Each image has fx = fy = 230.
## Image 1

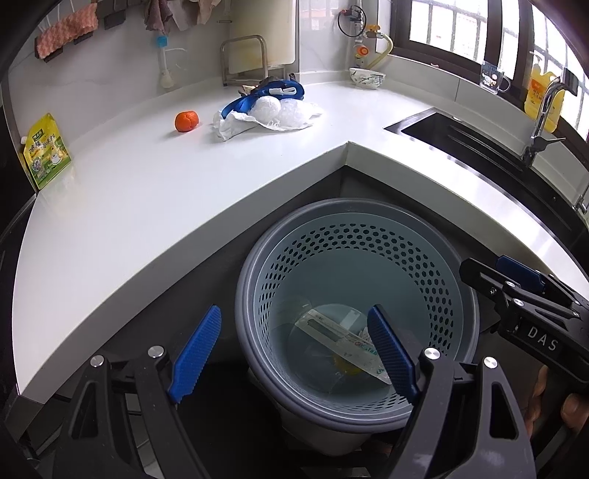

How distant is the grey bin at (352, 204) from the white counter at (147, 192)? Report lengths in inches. ~9.6 inches
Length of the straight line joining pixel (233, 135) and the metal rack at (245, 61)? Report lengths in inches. ~17.7 inches
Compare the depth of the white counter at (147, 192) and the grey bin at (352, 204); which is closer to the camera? the white counter
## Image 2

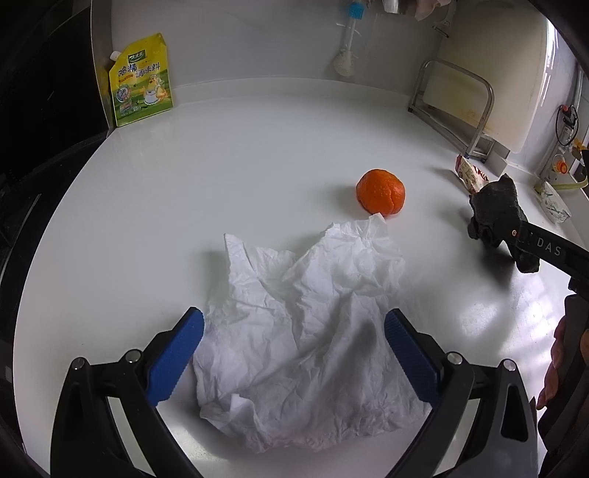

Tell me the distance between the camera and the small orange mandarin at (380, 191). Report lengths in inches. ~6.4 inches
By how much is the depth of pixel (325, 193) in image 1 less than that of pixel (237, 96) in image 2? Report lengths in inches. 2.0 inches
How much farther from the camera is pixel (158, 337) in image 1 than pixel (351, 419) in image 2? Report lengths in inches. 3.7 inches
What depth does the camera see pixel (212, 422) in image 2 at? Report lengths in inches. ~2.9 inches
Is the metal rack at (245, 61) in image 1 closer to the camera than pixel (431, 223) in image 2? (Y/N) N
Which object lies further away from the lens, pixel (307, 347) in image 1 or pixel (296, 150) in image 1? pixel (307, 347) in image 1
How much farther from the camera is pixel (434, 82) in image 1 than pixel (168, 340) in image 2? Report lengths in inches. 15.8 inches
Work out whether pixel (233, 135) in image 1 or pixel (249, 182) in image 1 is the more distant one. pixel (233, 135) in image 1
